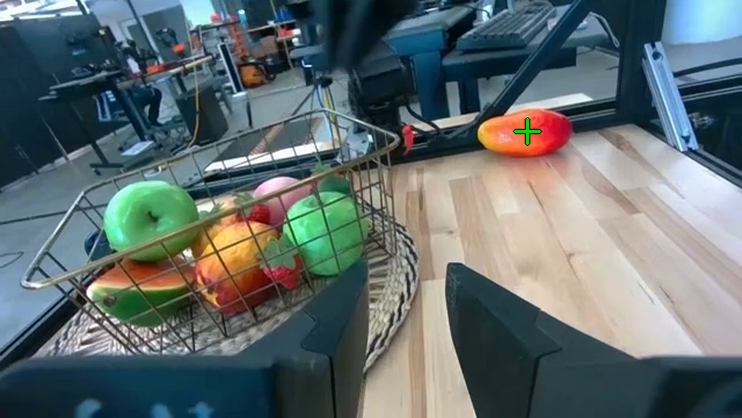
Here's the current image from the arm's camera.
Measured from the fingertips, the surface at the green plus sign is 0.448 m away.
